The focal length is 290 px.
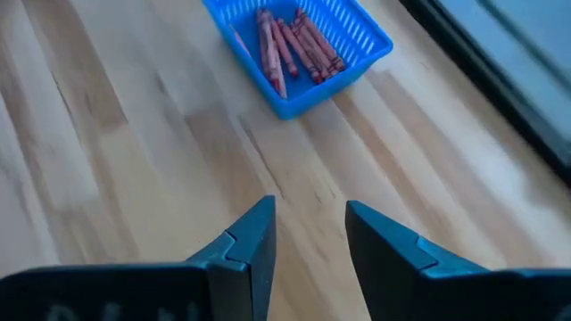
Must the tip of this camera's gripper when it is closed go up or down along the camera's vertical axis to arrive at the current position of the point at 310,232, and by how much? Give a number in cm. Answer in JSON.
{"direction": "down", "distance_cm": 4.1}

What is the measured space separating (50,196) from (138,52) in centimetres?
15.5

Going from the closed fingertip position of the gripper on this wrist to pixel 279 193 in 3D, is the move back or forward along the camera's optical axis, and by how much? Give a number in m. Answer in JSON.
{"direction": "forward", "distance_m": 0.142}

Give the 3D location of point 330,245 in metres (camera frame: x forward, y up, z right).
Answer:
(0.240, -0.070, 0.032)

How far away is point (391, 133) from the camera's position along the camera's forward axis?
0.278 m

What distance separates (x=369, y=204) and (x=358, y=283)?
66 mm

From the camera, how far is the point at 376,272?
0.079 metres

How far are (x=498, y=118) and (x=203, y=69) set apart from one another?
30.0 centimetres

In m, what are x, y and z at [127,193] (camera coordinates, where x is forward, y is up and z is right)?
(0.243, -0.027, -0.139)

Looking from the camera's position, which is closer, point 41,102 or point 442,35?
point 41,102

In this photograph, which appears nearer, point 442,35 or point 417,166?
point 417,166

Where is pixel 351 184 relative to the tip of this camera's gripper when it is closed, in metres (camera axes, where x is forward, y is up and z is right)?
(0.150, -0.002, 0.043)

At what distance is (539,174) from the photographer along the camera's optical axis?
0.899 feet

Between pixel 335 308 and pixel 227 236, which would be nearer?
pixel 227 236

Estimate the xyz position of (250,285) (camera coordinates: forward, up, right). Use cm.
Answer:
(5.9, -2.5, -0.8)

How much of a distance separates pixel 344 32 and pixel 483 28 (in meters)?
0.166

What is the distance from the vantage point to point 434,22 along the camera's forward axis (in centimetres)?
31.4

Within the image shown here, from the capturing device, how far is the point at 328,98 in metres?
0.286

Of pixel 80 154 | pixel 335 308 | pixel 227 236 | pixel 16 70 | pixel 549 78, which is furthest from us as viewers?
pixel 549 78

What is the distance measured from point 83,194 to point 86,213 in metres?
0.016

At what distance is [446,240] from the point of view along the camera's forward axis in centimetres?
24.8

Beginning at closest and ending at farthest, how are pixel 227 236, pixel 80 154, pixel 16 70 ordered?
pixel 227 236, pixel 80 154, pixel 16 70

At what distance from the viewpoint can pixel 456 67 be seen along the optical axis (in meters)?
0.309

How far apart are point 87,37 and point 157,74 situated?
0.280ft

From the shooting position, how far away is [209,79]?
0.931ft

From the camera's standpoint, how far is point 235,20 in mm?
298

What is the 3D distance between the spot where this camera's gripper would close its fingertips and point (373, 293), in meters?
0.036
